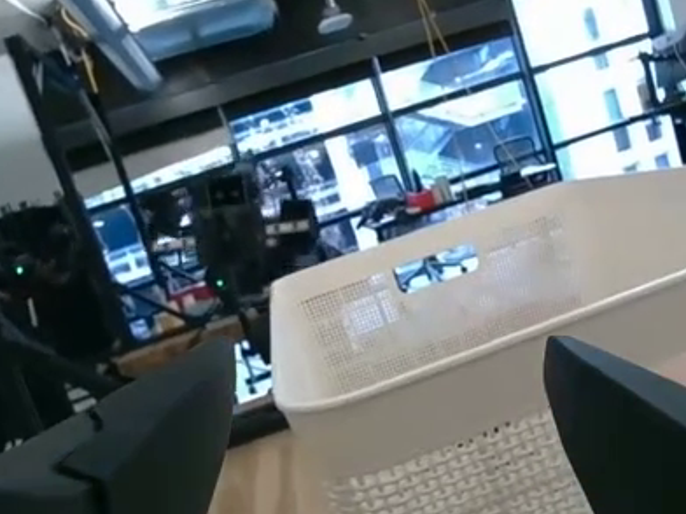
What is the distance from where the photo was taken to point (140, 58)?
3.366 m

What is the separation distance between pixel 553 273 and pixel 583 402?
474 millimetres

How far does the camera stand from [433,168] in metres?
4.253

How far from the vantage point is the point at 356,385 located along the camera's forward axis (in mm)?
518

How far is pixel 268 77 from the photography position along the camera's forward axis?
159.19 inches

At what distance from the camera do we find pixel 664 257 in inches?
16.67

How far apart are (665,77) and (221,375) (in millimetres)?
4472

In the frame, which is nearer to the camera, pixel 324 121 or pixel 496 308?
pixel 496 308

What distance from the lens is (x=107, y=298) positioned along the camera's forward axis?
1.957 meters

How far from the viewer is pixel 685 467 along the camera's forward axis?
6.9cm

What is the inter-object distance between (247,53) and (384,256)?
3.837 meters

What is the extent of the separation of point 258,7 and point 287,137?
868mm

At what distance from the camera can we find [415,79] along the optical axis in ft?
13.770

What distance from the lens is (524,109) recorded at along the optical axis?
4.273 meters

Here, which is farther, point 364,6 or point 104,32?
point 364,6

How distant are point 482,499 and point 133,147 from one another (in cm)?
413.0

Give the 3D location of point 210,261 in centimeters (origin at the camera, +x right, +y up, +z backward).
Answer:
(-14.5, -0.5, -63.3)

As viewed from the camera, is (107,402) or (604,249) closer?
(107,402)

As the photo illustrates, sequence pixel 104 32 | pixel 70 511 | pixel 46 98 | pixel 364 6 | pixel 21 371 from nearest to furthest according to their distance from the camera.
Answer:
1. pixel 70 511
2. pixel 21 371
3. pixel 46 98
4. pixel 104 32
5. pixel 364 6

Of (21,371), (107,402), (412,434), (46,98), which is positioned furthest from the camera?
(46,98)

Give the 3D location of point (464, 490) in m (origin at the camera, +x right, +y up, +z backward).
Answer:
(0.038, -0.072, -0.172)

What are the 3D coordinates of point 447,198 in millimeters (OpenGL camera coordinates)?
(758, 424, -4146)

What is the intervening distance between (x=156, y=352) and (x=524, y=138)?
3.414 m
